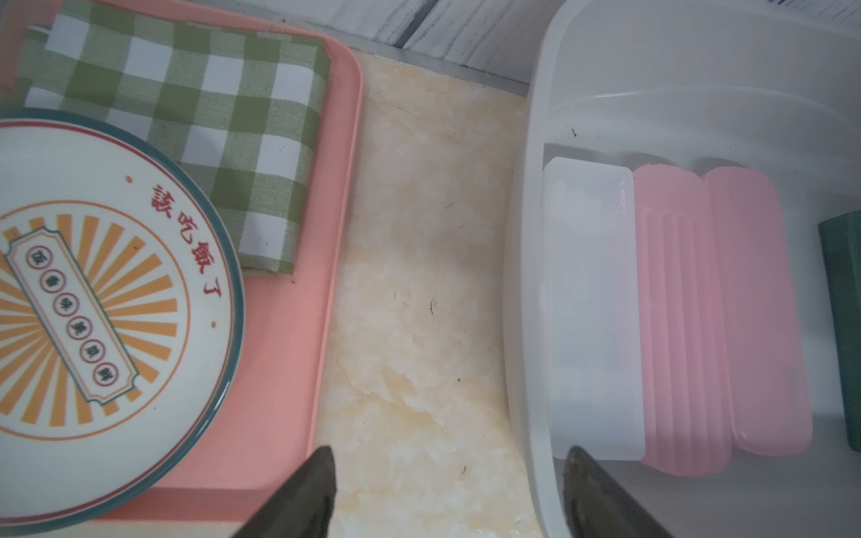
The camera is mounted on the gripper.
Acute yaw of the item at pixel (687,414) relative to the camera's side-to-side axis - 86°
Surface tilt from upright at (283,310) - 90°
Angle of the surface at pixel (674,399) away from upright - 88°
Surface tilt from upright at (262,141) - 83°
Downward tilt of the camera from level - 76°
